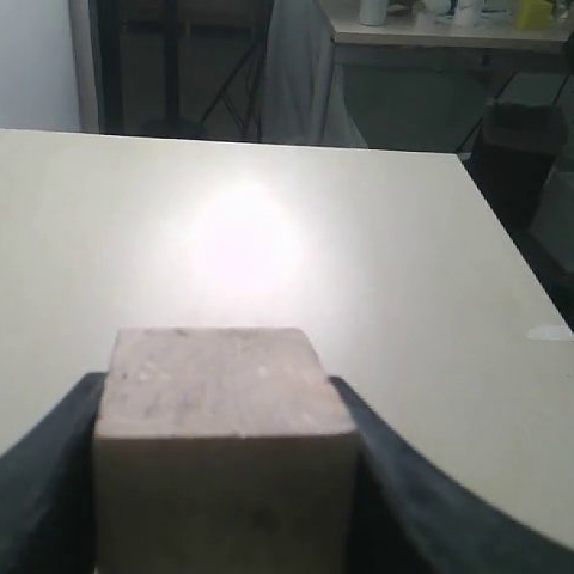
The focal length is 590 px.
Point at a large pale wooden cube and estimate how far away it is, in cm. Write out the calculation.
Position in the image: (227, 441)
Edges: (93, 451), (355, 451)
Apparent size = 355 - 93 = 262 px
True size ~ 3.8 cm
Distance = focal length * true size / apparent size = 590 * 3.8 / 262 = 8.6 cm
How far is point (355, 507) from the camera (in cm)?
8.8
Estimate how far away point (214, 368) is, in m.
0.106
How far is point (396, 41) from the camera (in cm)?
144.2
